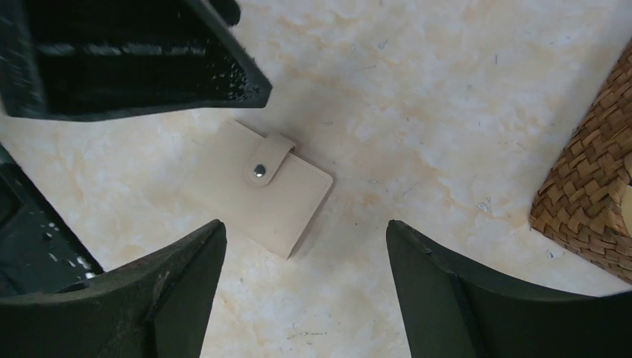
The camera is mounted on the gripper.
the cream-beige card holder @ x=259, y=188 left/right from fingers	left by 40 millimeters
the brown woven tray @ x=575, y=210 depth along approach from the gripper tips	30 millimeters
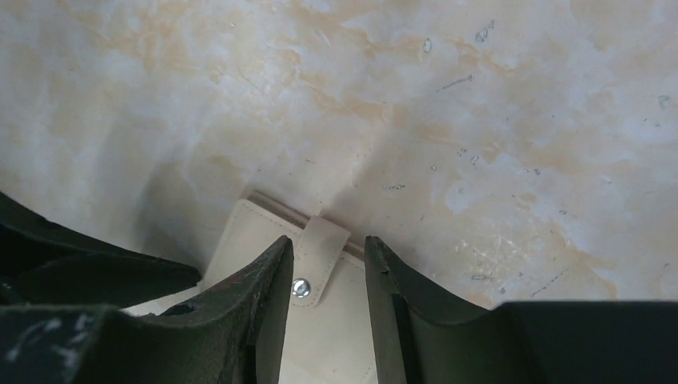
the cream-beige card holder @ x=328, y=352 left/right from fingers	left by 2 millimeters
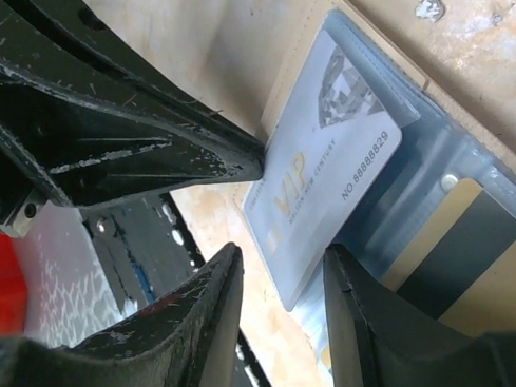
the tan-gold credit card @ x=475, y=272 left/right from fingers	right by 49 millimeters
